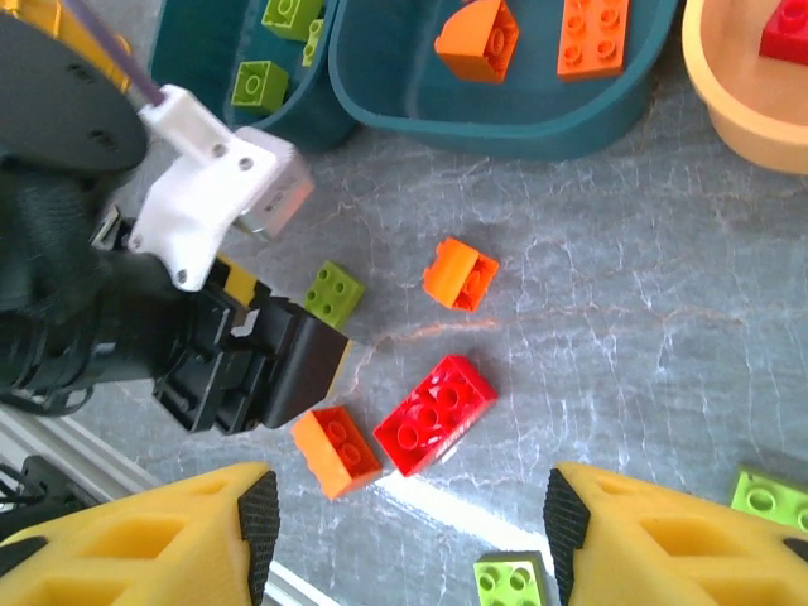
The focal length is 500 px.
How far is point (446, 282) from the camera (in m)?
0.25
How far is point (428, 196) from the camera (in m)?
0.30
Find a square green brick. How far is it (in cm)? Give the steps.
Location: (335, 293)
Edge pixels: (314, 282), (353, 308)
Span in pixels = √((353 − 314)² + (308 − 282)²) = 47 px
Real span ≈ 3.0 cm
Depth = focal length × real span ÷ span in pixels = 500 × 3.0 ÷ 47 = 31.9 cm
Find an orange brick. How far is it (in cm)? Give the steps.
Location: (330, 441)
Edge pixels: (308, 466), (360, 433)
Span in pixels = √((360 − 308)² + (466 − 433)²) = 62 px
Real span ≈ 3.7 cm
Depth = focal length × real span ÷ span in pixels = 500 × 3.7 ÷ 62 = 29.8 cm
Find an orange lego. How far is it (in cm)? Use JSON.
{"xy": [475, 43], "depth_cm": 25.3}
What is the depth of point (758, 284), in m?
0.21
